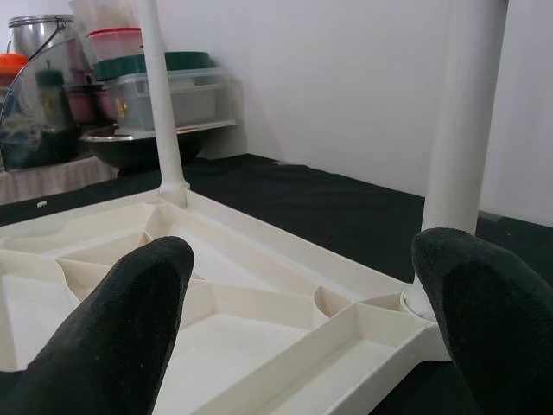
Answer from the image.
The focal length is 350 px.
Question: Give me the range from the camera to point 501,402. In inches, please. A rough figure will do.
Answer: Roughly 3 inches from the viewpoint.

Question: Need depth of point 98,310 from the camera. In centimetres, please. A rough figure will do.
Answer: 6 centimetres from the camera.

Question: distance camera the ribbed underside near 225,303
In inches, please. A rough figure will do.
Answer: Roughly 13 inches from the viewpoint.

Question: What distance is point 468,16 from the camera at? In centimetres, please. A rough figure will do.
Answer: 22 centimetres from the camera.

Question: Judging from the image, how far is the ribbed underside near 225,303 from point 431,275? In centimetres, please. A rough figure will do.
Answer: I'd say 26 centimetres.

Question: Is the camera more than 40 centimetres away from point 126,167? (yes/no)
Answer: Yes

